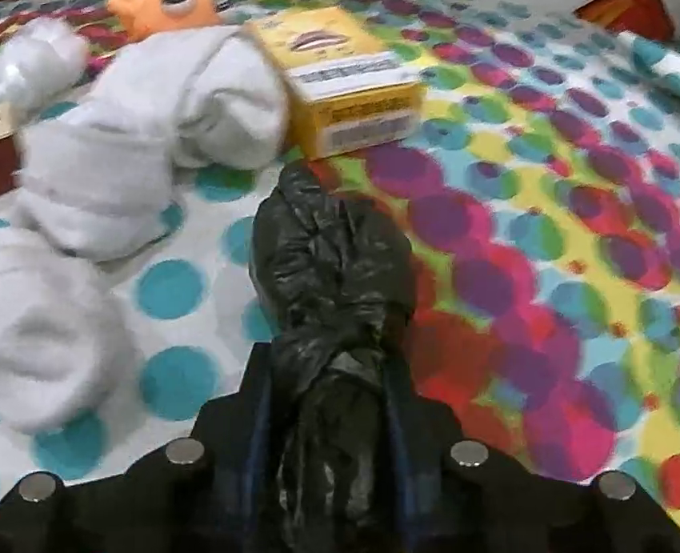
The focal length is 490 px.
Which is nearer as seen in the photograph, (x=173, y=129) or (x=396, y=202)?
(x=173, y=129)

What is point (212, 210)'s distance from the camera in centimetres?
17.9

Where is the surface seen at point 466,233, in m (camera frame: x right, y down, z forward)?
(0.047, -0.016, 0.179)

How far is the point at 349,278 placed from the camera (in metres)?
0.121

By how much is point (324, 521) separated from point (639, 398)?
0.115 m

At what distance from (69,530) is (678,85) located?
0.344 m

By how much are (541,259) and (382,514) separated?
0.395 feet

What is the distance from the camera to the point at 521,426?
0.134 meters

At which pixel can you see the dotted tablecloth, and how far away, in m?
(614, 314), 0.159 m

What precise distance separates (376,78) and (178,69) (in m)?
0.079

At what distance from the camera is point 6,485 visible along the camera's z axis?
11.0 cm

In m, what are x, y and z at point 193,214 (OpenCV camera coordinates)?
(-0.055, -0.023, 0.178)

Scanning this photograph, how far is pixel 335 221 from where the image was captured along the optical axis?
12.8 centimetres

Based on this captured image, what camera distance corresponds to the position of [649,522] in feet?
0.194

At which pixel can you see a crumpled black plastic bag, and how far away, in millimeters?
(326, 314), 115 millimeters

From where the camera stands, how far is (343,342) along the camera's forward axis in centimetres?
10.9

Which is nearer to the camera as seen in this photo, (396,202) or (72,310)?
(72,310)

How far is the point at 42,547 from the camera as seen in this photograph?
0.054 metres

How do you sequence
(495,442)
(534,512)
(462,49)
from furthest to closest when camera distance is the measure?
1. (462,49)
2. (495,442)
3. (534,512)
